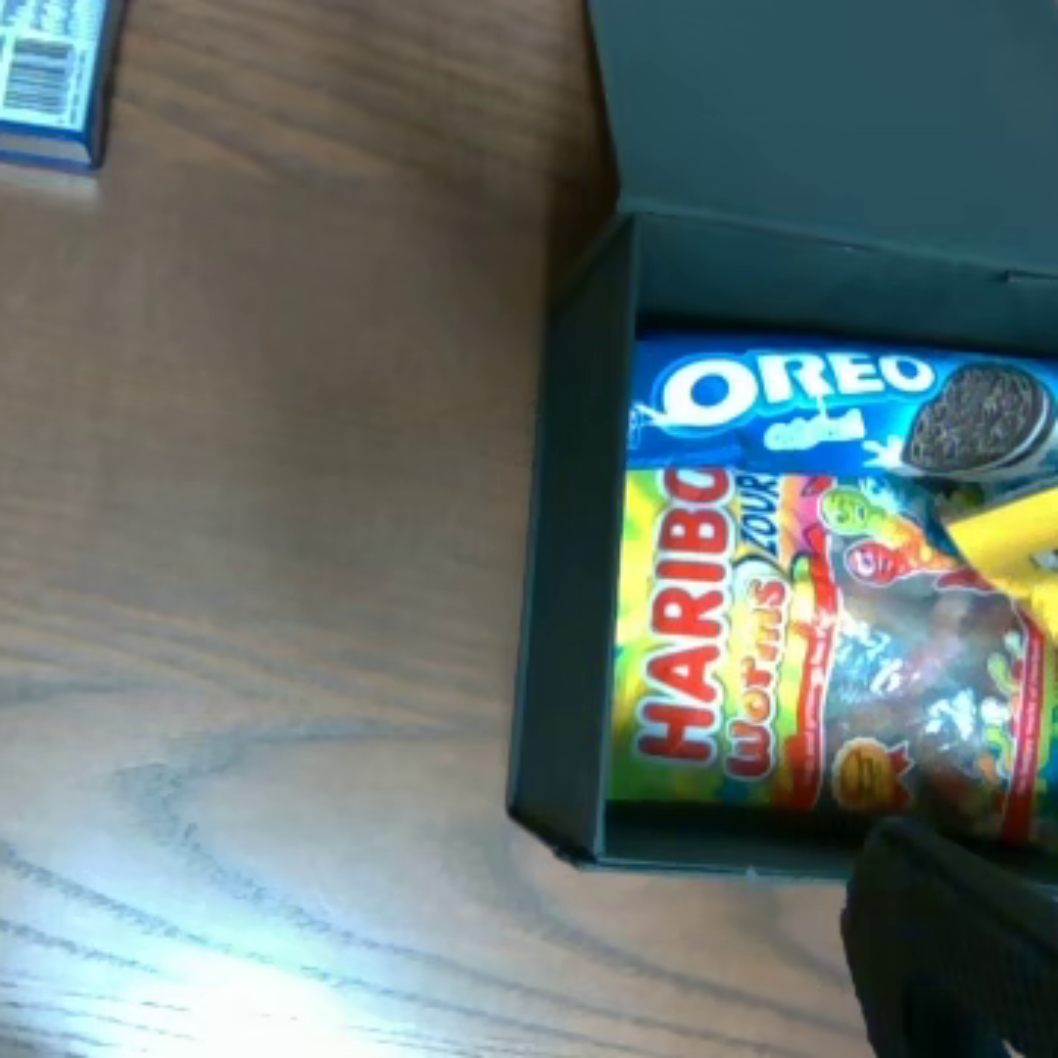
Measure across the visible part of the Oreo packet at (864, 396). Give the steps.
Physical span: about 4.1 cm
Edge pixels: (861, 471), (867, 344)
Span in the image = sqrt((867 - 861)^2 + (471 - 344)^2) = 127 px
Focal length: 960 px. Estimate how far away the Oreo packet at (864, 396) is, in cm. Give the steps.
Distance = focal length * physical span / span in the image = 960 * 4.1 / 127 = 31.0 cm
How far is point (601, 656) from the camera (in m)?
0.259
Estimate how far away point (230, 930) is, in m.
0.307
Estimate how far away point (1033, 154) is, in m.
0.314
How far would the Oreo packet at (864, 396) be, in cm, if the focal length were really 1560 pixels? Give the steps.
Distance = focal length * physical span / span in the image = 1560 * 4.1 / 127 = 50.4 cm
